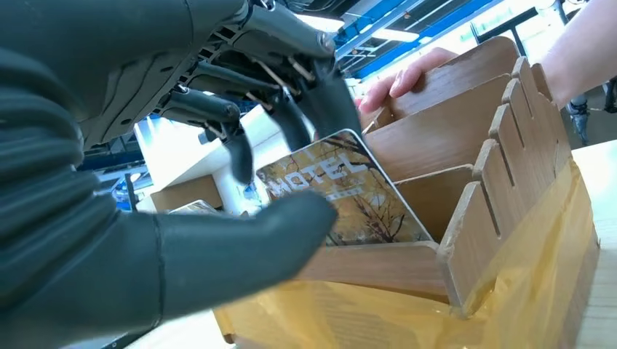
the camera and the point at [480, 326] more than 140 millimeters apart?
no
